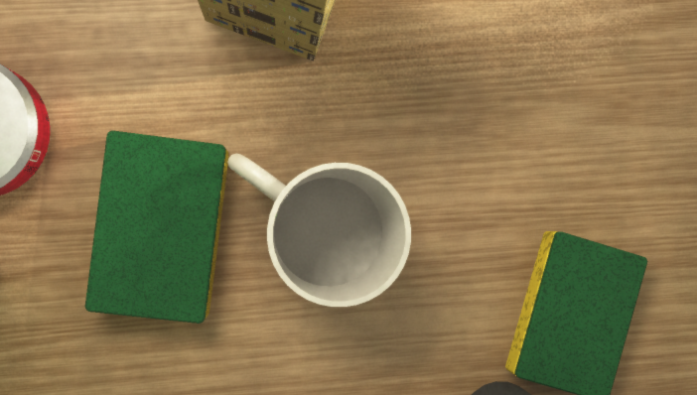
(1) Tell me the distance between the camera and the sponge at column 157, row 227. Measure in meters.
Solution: 0.473 meters
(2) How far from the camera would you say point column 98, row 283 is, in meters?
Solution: 0.469 meters
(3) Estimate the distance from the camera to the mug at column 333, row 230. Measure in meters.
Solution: 0.514 meters
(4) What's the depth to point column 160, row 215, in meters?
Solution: 0.473 meters
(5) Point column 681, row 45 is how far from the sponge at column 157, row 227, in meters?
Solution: 0.371 meters
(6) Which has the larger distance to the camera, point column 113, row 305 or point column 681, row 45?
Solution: point column 681, row 45
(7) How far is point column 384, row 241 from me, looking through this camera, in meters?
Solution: 0.500 meters
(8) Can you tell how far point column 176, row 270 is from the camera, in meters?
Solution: 0.473 meters
